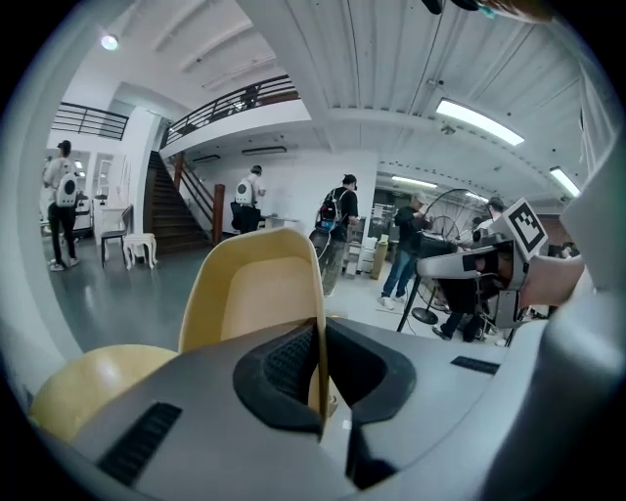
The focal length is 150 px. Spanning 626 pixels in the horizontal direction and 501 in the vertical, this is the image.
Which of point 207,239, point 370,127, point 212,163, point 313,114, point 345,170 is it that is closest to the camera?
point 313,114

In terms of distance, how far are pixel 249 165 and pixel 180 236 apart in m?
2.526

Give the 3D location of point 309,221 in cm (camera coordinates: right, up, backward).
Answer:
(-13.2, 62.3, -346.3)

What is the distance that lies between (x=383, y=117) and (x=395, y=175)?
2.073 meters

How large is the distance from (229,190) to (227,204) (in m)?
0.401

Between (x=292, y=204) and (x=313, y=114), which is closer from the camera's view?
(x=313, y=114)

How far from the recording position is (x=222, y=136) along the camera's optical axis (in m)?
2.317

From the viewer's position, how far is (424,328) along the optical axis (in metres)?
1.528

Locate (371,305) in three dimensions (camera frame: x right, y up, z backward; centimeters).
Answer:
(82.4, -85.5, -201.8)

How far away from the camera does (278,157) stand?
3.339 m

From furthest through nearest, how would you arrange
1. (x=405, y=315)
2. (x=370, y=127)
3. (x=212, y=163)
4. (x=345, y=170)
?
1. (x=212, y=163)
2. (x=345, y=170)
3. (x=370, y=127)
4. (x=405, y=315)

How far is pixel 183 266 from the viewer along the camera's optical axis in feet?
5.236

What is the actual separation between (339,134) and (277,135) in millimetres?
1348

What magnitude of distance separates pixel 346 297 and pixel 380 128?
297.8 cm

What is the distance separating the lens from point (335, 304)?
6.392ft

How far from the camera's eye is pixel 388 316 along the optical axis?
1775 mm

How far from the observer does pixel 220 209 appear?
2588 mm

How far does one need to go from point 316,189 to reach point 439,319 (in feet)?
11.376

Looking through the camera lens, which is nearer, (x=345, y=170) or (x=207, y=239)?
(x=207, y=239)

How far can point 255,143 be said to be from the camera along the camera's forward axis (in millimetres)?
3043

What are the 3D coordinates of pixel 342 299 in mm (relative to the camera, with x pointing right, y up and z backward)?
(409, -771, -2095)

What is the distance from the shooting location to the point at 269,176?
11.380ft

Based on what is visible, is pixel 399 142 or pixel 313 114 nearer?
pixel 313 114
